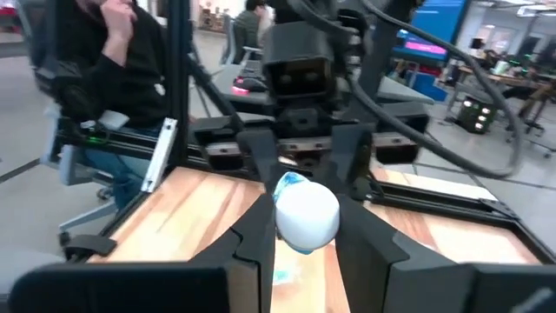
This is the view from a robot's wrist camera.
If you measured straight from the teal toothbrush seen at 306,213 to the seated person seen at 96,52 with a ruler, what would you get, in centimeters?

Approximately 76.8 cm.

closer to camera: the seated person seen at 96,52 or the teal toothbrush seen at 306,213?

The nearer one is the teal toothbrush.

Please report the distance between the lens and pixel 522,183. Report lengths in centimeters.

It's 292.8 cm away.

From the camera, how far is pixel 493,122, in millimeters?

That's 4422 mm.

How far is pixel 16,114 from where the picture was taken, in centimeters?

Roughly 247.1 cm from the viewpoint.

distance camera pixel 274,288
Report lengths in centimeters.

Pixel 274,288 sits about 38.1 cm away.

